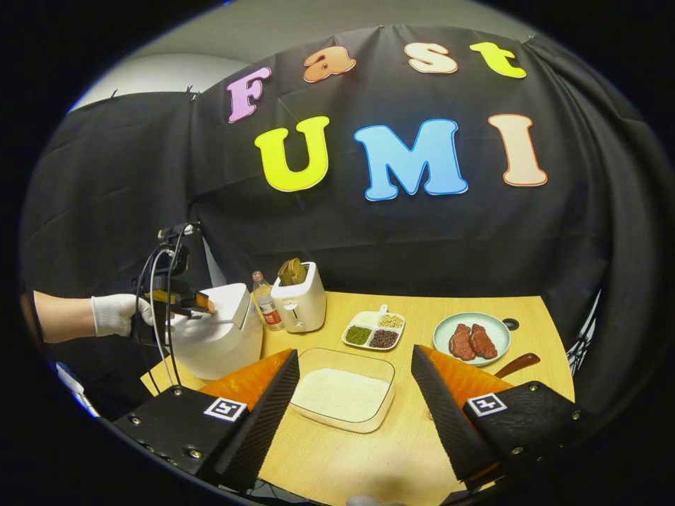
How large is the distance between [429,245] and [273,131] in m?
0.794

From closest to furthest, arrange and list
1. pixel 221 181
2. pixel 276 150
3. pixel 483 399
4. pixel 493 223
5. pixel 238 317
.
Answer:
pixel 483 399
pixel 238 317
pixel 493 223
pixel 276 150
pixel 221 181

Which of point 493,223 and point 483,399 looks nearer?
point 483,399

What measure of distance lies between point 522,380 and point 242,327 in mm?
663

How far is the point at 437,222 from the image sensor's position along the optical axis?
71.0 cm

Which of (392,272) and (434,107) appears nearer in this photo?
(434,107)

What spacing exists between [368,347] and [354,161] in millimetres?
666

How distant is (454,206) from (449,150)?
0.215 m

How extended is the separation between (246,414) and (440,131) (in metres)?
0.839

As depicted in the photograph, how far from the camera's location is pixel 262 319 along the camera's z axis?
733 millimetres

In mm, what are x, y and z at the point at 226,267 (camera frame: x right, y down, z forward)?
(-598, 84, 1114)

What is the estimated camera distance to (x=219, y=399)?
2.65 inches

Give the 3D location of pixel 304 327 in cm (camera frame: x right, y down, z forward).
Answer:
(-10.0, 24.6, 62.5)

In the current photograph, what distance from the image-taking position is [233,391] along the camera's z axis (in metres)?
0.082

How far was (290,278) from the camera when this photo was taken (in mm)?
661

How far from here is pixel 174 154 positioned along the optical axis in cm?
92.1

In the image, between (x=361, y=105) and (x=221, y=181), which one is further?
(x=221, y=181)

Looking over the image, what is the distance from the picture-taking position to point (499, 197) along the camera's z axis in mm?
591

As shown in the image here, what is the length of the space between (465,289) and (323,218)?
62.0cm

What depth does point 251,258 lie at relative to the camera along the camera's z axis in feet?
3.450

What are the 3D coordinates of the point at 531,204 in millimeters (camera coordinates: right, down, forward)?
(645, -194, 540)

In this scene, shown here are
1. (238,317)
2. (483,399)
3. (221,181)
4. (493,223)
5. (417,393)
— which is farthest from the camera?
(221,181)

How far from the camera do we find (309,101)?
2.265 feet
